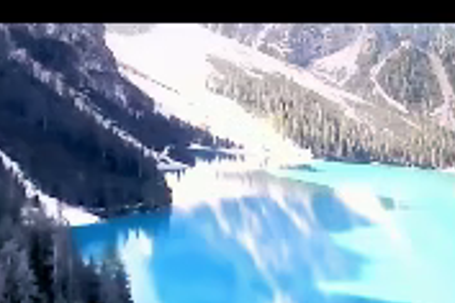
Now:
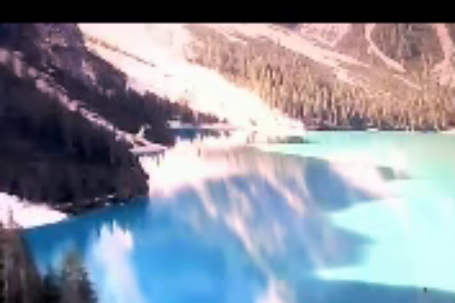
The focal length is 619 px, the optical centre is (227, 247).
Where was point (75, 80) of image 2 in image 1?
[109, 101]
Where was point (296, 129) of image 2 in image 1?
[305, 158]
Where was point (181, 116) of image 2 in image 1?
[201, 140]
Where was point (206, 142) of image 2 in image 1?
[224, 164]
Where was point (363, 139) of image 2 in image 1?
[366, 171]
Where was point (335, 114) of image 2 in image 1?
[341, 146]
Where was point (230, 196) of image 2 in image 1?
[242, 214]
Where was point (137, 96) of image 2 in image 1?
[163, 119]
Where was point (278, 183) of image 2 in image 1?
[286, 206]
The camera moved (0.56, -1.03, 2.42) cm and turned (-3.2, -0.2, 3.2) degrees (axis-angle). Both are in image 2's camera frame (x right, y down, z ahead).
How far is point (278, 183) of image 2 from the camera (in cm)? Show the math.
In image 1: (286, 206)
Lens distortion: small
With the camera's turn undone = (286, 206) rotated by (3.2, 0.2, -3.2) degrees = (285, 168)
Disparity in y = 168 - 183 = -15 px
Pixels from centre = 168 - 247 = -79 px
Depth = (focal length * move down - pixels from centre * move ahead) / disparity = (619 * (-1.03) - (-79) * 2.42) / (-15) = (-637.57 - (-191.18)) / (-15) = -446.39 / (-15) = 29.8 cm
